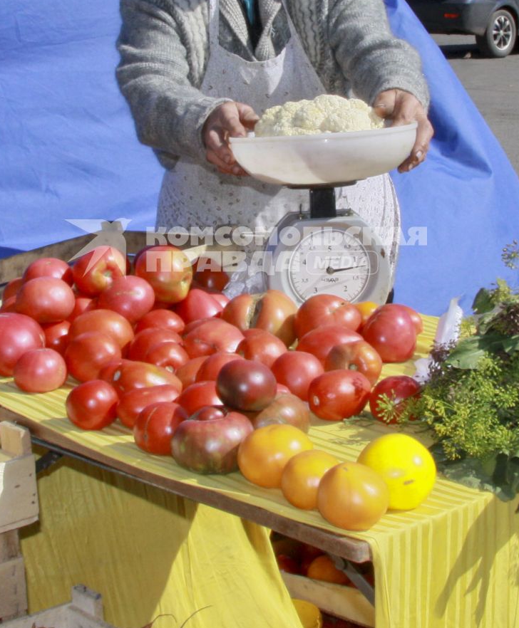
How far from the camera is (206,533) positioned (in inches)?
107

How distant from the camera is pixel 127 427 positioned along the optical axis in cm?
262

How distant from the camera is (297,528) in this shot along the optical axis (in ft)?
7.10

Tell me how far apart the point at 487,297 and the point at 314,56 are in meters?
1.42

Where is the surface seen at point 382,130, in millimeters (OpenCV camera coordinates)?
(284, -424, 2717)

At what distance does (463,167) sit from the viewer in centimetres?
588

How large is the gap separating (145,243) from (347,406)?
150 centimetres

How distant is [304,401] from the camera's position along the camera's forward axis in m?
2.67

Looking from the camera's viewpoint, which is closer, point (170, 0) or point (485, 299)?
point (485, 299)

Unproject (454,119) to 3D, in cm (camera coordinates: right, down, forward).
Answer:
(98, -98, 591)

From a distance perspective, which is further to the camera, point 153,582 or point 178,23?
point 178,23

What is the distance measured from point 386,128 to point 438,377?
26.3 inches

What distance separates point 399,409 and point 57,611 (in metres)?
0.96

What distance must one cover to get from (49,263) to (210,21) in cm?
95

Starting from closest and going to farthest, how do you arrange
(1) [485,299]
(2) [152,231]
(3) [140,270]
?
(1) [485,299], (3) [140,270], (2) [152,231]

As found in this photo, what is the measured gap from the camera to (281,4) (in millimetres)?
3678

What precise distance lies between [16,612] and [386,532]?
109cm

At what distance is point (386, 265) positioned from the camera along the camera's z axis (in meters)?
3.14

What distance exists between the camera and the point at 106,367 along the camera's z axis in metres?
2.78

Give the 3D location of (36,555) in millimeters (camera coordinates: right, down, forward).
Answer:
(-609, 658, 3258)

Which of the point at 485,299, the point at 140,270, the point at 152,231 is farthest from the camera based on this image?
the point at 152,231

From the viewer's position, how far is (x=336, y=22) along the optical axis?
12.0 feet

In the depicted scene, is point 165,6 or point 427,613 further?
point 165,6
